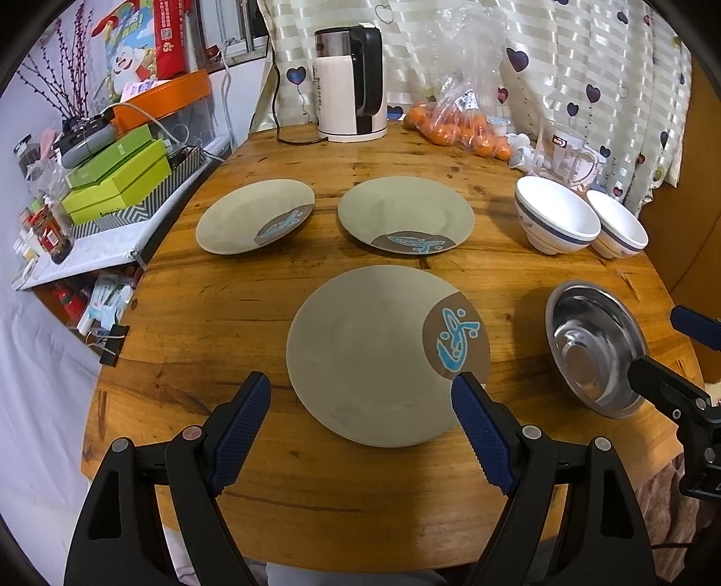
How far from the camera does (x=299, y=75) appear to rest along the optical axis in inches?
18.00

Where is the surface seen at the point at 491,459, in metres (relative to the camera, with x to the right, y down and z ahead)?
(0.043, 0.051, 0.072)

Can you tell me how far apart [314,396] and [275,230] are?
0.596ft

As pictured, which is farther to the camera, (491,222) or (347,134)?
(347,134)

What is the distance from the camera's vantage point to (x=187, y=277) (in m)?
0.267

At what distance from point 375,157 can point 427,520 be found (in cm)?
47.2

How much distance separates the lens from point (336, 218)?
31.0 centimetres

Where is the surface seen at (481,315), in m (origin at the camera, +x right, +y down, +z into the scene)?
(0.106, 0.011, 0.223)

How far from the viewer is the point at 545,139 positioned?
0.304 m

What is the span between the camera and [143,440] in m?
0.159

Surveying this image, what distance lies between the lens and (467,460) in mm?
154

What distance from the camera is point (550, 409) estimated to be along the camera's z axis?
16.6 centimetres

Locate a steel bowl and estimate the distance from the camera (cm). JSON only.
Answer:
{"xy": [590, 347], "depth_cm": 19.0}

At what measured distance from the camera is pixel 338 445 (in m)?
0.166

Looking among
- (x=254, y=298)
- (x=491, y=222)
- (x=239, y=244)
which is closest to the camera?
(x=254, y=298)

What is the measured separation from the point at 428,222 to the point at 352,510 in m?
0.276

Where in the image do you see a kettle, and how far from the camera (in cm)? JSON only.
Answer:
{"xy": [352, 81], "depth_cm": 36.9}

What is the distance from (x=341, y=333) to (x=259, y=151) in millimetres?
459

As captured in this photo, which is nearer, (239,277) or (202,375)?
(202,375)
